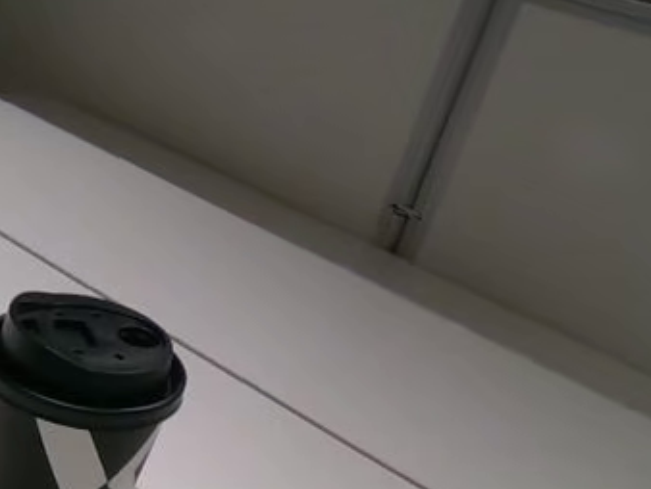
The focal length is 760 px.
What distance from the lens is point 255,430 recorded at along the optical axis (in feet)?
1.538

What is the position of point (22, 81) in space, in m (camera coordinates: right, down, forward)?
(-0.490, -0.264, 1.205)

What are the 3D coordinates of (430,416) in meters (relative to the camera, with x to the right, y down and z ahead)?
(0.079, 0.131, 0.573)

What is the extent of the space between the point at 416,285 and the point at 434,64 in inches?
9.84

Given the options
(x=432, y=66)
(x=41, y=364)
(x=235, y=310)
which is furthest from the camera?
(x=432, y=66)

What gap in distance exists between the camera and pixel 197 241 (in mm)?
733

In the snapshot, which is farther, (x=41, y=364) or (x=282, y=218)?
(x=282, y=218)

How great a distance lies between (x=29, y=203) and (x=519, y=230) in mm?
521

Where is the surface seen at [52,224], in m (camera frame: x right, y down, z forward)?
(-0.244, -0.019, 0.662)

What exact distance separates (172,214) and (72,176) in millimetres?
120

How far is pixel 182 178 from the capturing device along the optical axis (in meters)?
0.917

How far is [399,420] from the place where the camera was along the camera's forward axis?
55.3 centimetres

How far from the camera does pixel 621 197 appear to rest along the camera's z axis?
818 mm

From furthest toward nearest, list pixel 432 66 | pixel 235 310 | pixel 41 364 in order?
pixel 432 66
pixel 235 310
pixel 41 364

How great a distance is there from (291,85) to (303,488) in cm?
62.9

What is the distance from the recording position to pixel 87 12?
3.631ft

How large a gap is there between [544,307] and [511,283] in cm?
4.4

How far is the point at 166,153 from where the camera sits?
1007 mm

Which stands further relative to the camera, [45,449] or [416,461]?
[416,461]

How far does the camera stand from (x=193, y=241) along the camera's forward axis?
0.730m

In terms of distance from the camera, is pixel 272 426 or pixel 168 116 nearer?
pixel 272 426

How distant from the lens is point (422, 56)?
88.2cm

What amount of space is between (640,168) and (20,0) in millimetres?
923
